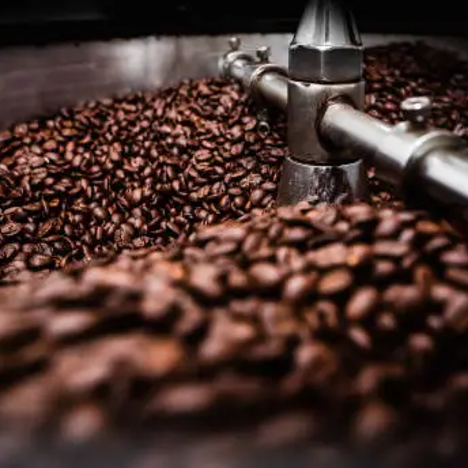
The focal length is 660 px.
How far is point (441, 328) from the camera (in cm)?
24.6
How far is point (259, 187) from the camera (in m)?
0.469
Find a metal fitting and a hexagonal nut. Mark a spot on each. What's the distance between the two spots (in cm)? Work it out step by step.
Metal fitting: at (310, 120), depth ~ 38.6 cm
Hexagonal nut: at (325, 63), depth ~ 37.4 cm
Offset in the image plane ~ 3.1 cm
Depth offset = 38.6 - 37.4 = 1.2 cm
Straight-line distance = sqrt(offset in the image plane**2 + depth offset**2) = sqrt(3.1**2 + 1.2**2) = 3.3 cm
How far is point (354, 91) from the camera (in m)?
0.385
